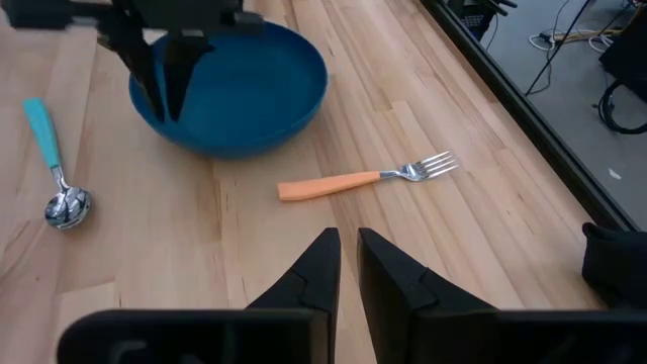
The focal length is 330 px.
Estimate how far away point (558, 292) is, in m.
0.305
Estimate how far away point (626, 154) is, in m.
1.687
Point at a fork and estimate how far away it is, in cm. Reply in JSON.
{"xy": [426, 170], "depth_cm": 37.2}
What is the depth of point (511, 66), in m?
2.030
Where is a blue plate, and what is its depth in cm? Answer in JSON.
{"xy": [259, 80], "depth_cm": 41.9}
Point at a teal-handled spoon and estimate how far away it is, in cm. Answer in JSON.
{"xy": [68, 205], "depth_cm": 30.2}
